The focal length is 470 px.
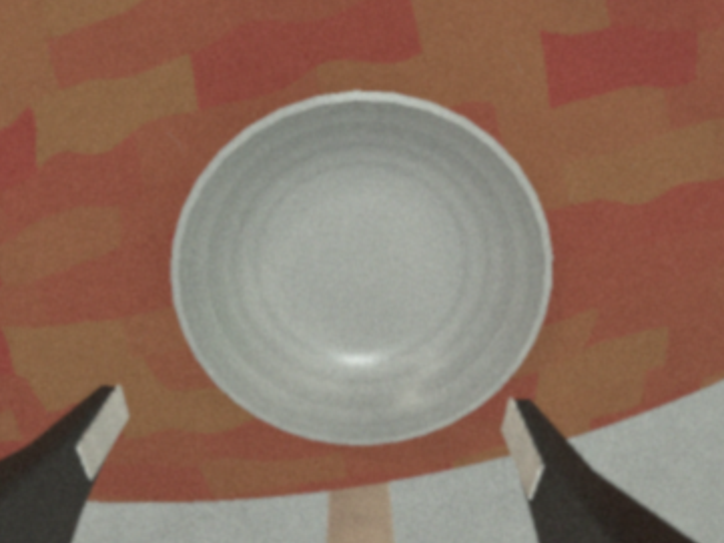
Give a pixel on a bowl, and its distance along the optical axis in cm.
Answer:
(362, 267), 20.8 cm

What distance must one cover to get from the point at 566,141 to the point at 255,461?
0.782 ft

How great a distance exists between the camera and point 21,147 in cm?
18.4

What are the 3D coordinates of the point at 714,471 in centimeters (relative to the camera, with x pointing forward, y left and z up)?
(128.4, -130.0, -75.3)

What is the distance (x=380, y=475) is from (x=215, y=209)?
18.3 cm

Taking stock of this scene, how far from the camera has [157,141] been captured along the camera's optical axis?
0.616 feet

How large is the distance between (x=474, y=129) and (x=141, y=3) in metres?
0.150

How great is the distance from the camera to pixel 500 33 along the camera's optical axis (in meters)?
0.175

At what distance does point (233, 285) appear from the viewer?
20.0cm

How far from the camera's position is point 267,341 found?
0.695ft

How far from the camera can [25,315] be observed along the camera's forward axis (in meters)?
0.218

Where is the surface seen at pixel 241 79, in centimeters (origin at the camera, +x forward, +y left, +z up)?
(18.0, 5.0, 8.0)

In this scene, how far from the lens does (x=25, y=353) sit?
0.228 metres

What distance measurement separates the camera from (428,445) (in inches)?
10.00
